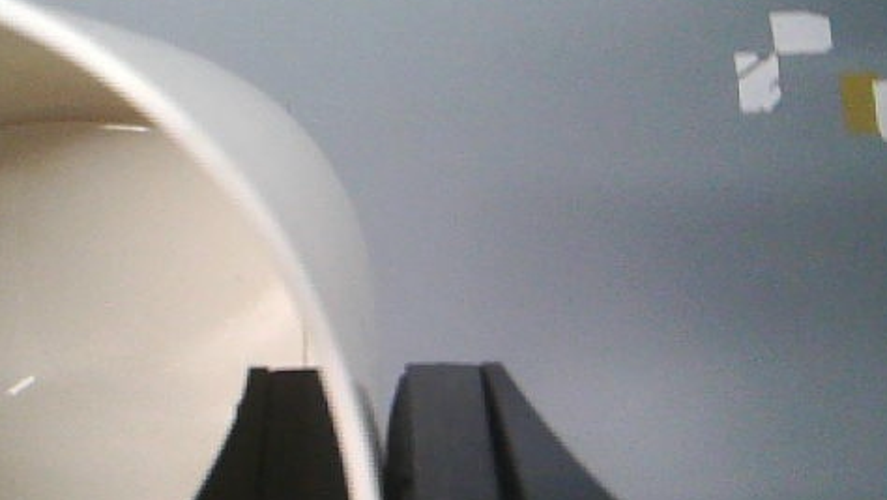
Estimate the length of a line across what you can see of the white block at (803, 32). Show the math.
True size: about 6.9 cm
Endpoints: (771, 32), (829, 32)
Size in pixels = 829 - 771 = 58 px
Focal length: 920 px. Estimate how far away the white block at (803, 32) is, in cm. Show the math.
Distance from the camera = focal length * true size / size in pixels = 920 * 6.9 / 58 = 109.4 cm
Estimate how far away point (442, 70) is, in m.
1.163
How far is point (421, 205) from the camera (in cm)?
111.4
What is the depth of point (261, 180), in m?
0.101
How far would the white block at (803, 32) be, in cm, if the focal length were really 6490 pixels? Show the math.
Distance from the camera = focal length * true size / size in pixels = 6490 * 6.9 / 58 = 772.1 cm
